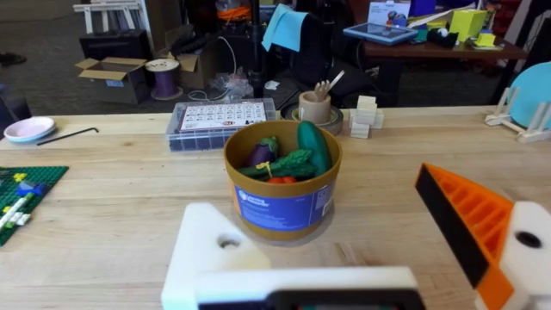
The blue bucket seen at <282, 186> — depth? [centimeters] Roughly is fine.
33 centimeters
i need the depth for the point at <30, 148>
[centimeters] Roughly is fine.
59 centimeters
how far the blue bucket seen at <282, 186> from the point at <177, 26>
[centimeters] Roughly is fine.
418 centimeters
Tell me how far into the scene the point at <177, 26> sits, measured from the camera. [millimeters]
3953 millimeters
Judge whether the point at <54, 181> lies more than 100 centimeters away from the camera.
Nope
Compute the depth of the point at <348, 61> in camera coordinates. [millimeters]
2019 millimeters
